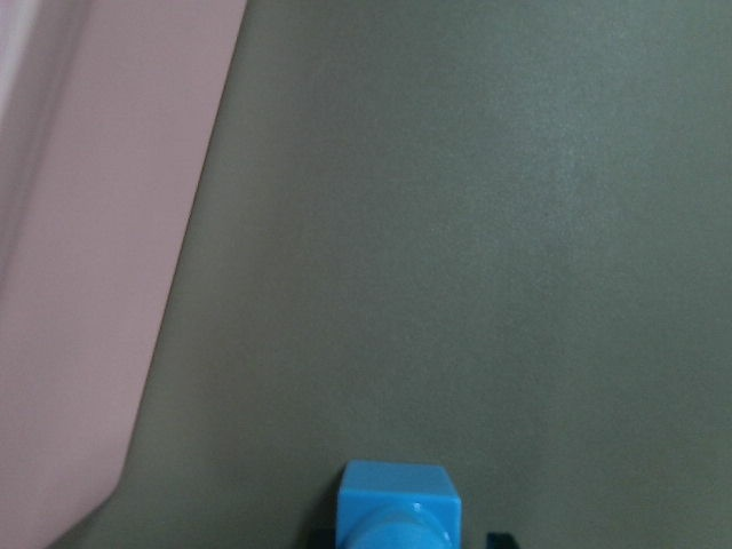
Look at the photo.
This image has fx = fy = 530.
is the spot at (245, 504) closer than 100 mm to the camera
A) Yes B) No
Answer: B
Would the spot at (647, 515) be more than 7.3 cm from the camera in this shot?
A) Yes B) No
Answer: A
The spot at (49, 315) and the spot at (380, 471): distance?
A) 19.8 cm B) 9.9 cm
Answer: B
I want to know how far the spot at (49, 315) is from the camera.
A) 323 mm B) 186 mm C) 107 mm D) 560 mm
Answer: C
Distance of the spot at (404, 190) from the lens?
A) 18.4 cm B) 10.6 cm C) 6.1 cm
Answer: A
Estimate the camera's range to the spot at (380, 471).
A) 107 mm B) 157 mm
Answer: B
